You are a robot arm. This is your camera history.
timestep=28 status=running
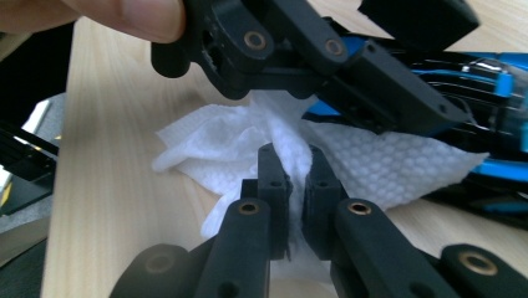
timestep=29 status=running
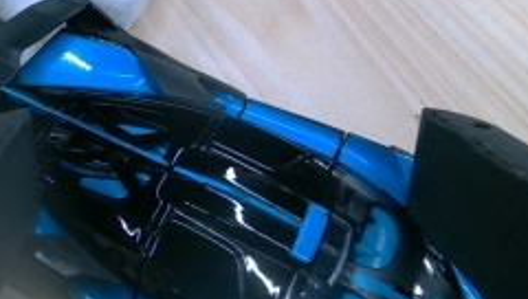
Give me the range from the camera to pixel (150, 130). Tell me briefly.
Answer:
Depth: 4.0 inches.
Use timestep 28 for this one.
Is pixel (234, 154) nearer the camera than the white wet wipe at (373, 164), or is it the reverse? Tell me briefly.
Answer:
the white wet wipe at (373, 164)
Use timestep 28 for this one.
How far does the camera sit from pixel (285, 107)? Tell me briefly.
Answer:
Its depth is about 3.8 inches.
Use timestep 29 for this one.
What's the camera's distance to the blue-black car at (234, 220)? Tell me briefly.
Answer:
Looks like 3.6 inches.
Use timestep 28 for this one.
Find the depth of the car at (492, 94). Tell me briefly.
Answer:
About 3.5 inches from the camera.
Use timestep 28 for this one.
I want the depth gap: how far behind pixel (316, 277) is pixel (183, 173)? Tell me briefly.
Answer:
By about 2.6 inches.
